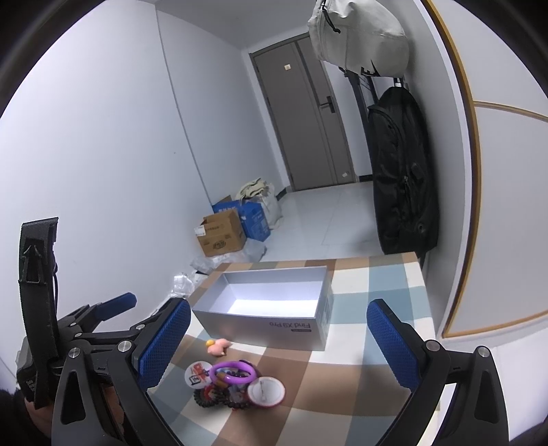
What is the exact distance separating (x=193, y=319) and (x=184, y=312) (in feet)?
0.964

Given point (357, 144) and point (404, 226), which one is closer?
point (404, 226)

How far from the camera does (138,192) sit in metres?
0.949

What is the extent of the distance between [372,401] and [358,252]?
1049 mm

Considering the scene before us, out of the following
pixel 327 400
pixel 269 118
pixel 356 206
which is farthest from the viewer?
pixel 269 118

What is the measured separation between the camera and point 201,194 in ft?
4.578

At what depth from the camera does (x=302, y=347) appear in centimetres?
23.3

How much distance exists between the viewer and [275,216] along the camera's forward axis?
1802 millimetres

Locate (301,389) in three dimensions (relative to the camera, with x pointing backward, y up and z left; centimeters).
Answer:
(-18.6, -16.3, -2.4)

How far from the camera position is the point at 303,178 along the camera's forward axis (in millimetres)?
2602

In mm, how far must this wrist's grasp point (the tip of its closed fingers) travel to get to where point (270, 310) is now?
207

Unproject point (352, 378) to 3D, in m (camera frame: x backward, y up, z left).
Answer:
(-0.180, -0.148, -0.078)

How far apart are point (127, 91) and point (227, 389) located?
1.458 metres

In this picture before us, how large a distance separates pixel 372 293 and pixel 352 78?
3.124 feet

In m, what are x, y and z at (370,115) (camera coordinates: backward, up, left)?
(-0.427, 0.307, -0.225)

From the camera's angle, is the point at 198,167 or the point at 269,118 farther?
the point at 269,118

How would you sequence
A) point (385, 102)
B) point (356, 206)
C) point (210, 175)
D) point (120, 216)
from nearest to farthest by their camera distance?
point (385, 102)
point (120, 216)
point (210, 175)
point (356, 206)

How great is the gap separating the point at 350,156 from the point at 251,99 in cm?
135.3

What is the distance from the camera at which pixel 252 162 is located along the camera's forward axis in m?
2.050

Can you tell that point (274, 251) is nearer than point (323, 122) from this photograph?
Yes

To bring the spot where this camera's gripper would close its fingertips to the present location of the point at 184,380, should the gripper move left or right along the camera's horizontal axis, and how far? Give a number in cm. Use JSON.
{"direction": "left", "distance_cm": 13.3}

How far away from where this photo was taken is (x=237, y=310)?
34.0 centimetres

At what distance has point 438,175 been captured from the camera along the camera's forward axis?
362 mm

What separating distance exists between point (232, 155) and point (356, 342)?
1827 mm

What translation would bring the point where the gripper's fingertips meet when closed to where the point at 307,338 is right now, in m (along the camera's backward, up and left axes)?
(-0.091, -0.076, -0.031)

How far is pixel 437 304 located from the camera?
0.428 metres

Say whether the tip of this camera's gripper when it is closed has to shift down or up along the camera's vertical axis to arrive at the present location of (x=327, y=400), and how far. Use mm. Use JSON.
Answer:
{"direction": "down", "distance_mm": 127}
